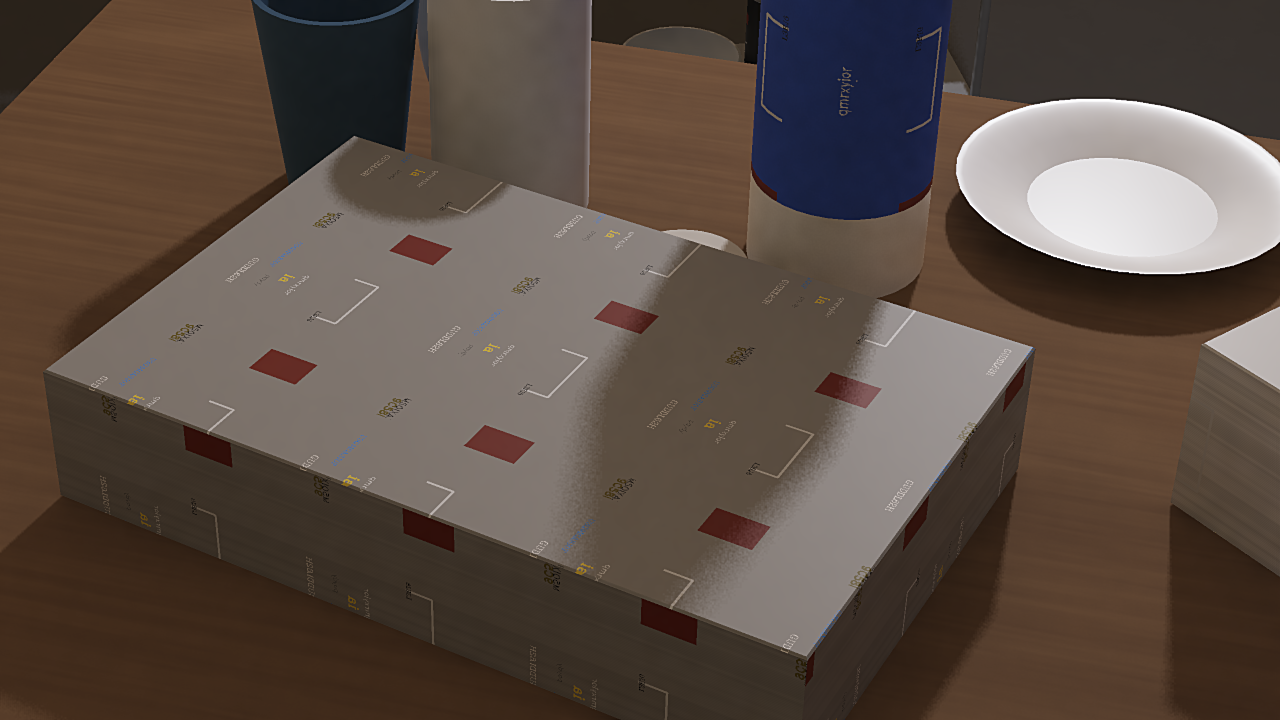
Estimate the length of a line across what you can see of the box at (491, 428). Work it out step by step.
Physical span ≈ 31.3 cm
Edge pixels: (120, 313), (947, 570)
Span in pixels = √((947 − 120)² + (570 − 313)²) = 866 px
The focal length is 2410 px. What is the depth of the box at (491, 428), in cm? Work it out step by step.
Distance from the camera = focal length × physical span ÷ span in pixels = 2410 × 31.3 ÷ 866 = 87.1 cm
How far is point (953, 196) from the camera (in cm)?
107.2
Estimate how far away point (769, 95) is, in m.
0.967
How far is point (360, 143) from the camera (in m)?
0.984
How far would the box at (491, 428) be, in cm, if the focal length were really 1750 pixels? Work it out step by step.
Distance from the camera = focal length × physical span ÷ span in pixels = 1750 × 31.3 ÷ 866 = 63.3 cm
